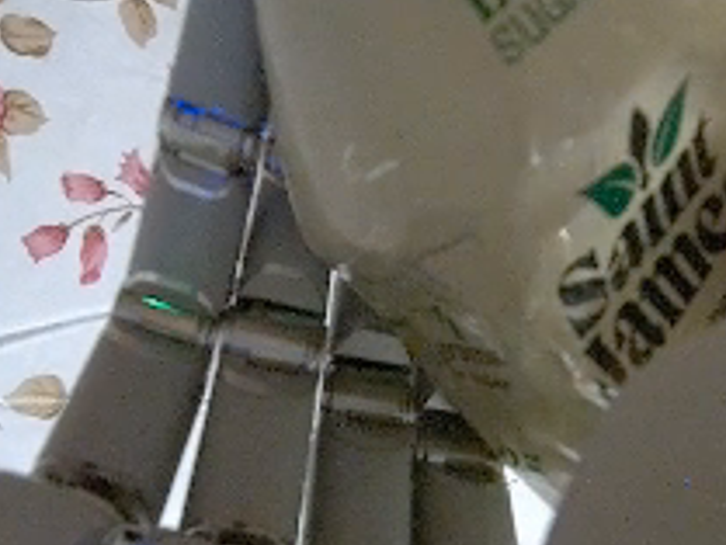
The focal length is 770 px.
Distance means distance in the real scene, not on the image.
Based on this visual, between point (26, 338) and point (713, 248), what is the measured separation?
33.3 cm

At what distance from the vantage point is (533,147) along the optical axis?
0.301 feet

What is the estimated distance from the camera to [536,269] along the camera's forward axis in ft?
0.306

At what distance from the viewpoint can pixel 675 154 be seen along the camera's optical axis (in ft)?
0.308

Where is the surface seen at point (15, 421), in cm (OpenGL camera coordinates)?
(-16.4, -6.7, -36.1)

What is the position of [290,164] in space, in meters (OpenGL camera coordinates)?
(-0.009, 0.012, -0.102)

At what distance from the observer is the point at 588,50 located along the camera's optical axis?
92 mm

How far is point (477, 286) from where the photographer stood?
0.309 ft

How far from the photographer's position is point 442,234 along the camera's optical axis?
0.306 feet

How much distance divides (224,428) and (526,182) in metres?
0.050

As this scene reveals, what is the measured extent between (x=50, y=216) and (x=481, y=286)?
1.023 feet

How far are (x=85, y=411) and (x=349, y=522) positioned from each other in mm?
39

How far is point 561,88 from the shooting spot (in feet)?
0.303

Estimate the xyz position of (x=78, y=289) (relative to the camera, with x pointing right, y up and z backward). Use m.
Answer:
(-0.133, -0.010, -0.367)

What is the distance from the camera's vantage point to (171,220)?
110 mm

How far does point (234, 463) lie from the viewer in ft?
0.335
